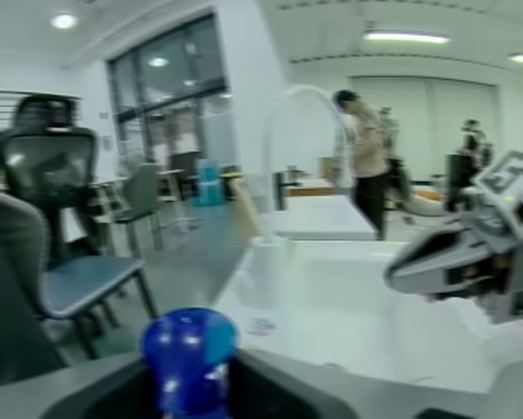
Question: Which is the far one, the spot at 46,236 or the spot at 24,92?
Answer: The spot at 24,92

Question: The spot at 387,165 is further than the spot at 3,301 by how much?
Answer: 1.82 m

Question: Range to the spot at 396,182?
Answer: 2.09 m

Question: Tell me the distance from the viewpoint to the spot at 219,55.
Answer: 4.44 m

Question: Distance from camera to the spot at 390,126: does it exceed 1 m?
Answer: Yep

